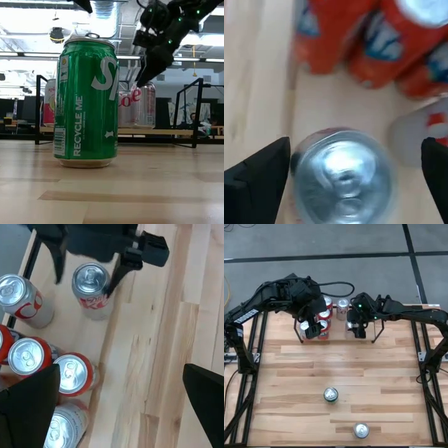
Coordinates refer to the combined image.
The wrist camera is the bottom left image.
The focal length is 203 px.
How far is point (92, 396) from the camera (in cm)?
43.8
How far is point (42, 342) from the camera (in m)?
0.307
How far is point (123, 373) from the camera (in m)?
0.443
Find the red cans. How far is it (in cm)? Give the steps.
Pixel: (29, 358)
Edge pixels: (9, 364), (49, 346)
Apparent span = sqrt((49 - 9)**2 + (364 - 346)**2) = 44 px
Real span ~ 6.3 cm
Distance from the camera = focal length * real span / apparent span = 203 * 6.3 / 44 = 29.1 cm
